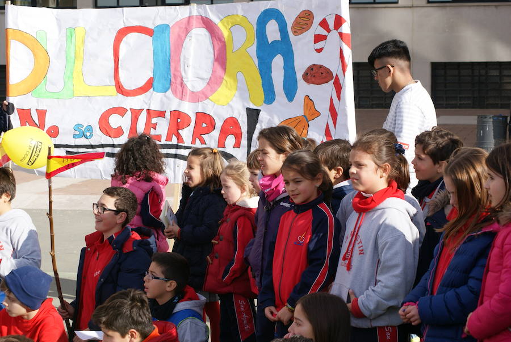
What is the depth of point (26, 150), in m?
4.234
